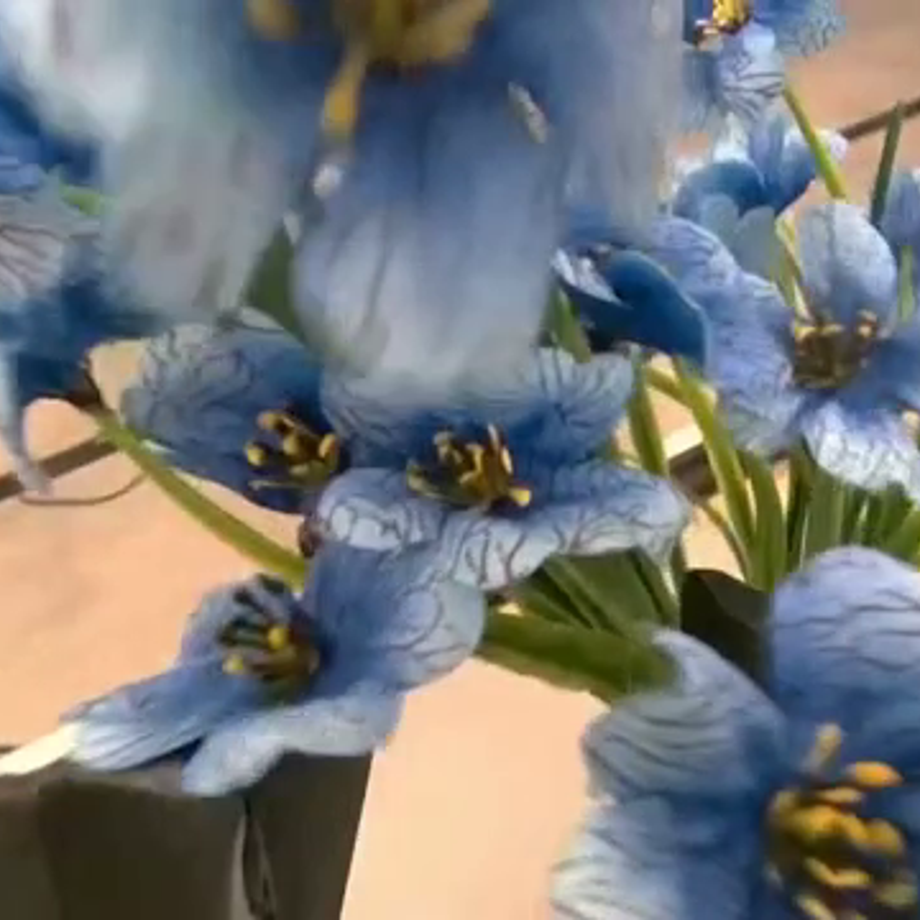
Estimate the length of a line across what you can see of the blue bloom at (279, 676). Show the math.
Physical size ≈ 3.8 cm
Endpoints: (75, 756), (482, 597)
Apparent size = √((482 - 75)² + (756 - 597)²) = 437 px
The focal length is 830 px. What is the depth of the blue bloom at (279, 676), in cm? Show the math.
Distance from the camera = focal length × physical size / apparent size = 830 × 3.8 / 437 = 7.2 cm
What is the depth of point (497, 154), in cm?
7.5
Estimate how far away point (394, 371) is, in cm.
8.1
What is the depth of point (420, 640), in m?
0.08
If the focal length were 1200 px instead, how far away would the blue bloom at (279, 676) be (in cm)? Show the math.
Distance from the camera = focal length × physical size / apparent size = 1200 × 3.8 / 437 = 10.4 cm
